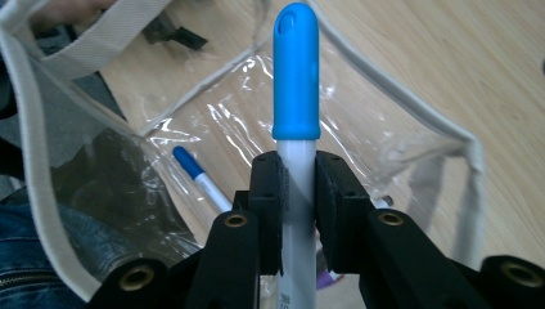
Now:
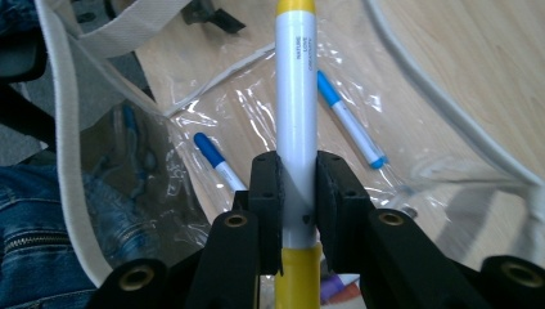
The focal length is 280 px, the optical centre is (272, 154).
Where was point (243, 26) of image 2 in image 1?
[205, 41]
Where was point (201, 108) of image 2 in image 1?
[174, 126]
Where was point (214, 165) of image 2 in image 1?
[193, 177]
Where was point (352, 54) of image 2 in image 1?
hidden
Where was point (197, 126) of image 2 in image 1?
[172, 143]
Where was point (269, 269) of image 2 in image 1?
on the gripper
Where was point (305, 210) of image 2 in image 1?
moved
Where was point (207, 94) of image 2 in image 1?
[179, 111]
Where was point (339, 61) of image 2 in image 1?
hidden
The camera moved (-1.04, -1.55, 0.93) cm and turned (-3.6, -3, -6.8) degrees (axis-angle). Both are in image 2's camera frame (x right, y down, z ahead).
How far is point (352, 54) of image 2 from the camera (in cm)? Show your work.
Match in image 1: hidden, so can't triangulate
Depth by eye: about 35.1 cm
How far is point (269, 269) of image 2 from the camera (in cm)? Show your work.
Match in image 1: it moves with the camera, so can't triangulate
Depth by eye: about 8.2 cm
